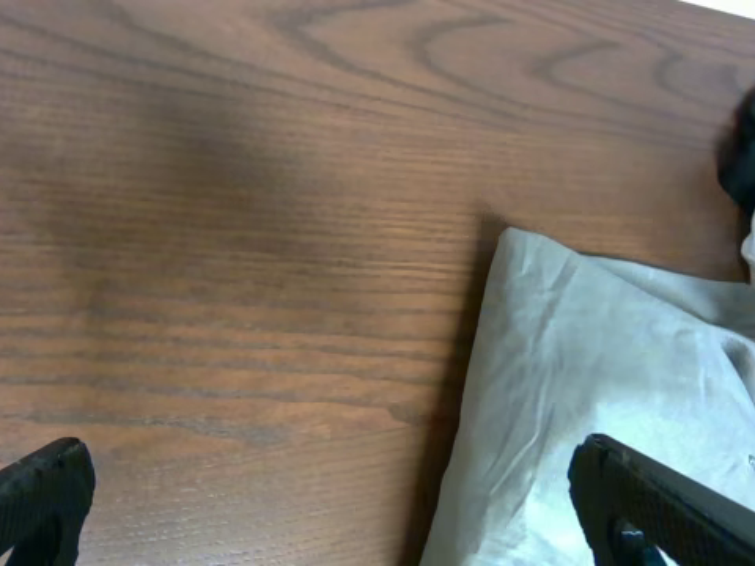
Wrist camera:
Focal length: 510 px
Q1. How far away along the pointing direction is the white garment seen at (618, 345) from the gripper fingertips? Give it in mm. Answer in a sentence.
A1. Along the tool axis, the white garment seen at (618, 345) sits beyond the tool tip by 129 mm.

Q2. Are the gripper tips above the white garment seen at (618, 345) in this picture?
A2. No.

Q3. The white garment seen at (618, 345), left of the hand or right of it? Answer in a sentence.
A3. The lateral correction needed for the white garment seen at (618, 345) is to the right.

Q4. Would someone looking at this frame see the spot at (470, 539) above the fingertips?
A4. No.

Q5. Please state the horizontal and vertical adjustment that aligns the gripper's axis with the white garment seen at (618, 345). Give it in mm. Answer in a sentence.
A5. In the end effector's frame, pointing the fingers straight at the white garment seen at (618, 345) calls for a shift of 132 mm right and 57 mm down.

